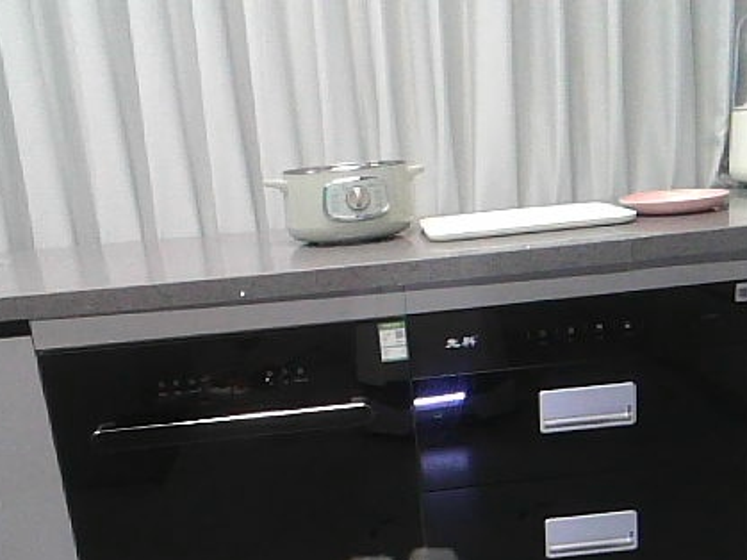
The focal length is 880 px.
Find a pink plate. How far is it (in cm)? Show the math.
Position in the image: (676, 200)
Opposite edges: (625, 205), (726, 200)
Apparent size = √((726 − 625)² + (205 − 200)²) = 101 px
Actual size ≈ 17.6 cm
Distance = focal length × actual size ÷ apparent size = 880 × 17.6 ÷ 101 = 153.3 cm
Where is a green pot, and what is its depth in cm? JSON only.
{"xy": [350, 200], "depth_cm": 156.0}
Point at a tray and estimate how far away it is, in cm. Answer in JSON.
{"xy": [530, 220], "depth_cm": 167.7}
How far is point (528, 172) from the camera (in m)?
2.01
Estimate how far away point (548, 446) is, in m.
1.51
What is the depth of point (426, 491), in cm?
151.7
